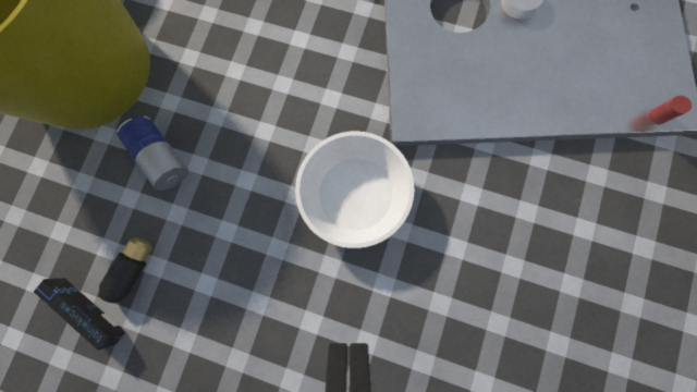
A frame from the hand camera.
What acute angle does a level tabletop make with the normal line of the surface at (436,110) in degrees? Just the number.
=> 90
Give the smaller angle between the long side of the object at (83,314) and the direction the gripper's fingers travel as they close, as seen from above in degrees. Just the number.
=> 36
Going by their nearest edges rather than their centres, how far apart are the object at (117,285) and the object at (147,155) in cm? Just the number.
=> 3.7
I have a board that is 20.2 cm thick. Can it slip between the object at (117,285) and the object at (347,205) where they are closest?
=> no
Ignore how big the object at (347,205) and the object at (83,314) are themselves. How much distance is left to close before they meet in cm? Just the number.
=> 15.0
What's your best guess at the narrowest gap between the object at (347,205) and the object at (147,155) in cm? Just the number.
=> 8.5
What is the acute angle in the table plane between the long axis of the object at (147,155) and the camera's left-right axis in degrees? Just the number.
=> 51
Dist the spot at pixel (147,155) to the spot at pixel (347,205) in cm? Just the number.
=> 14.4
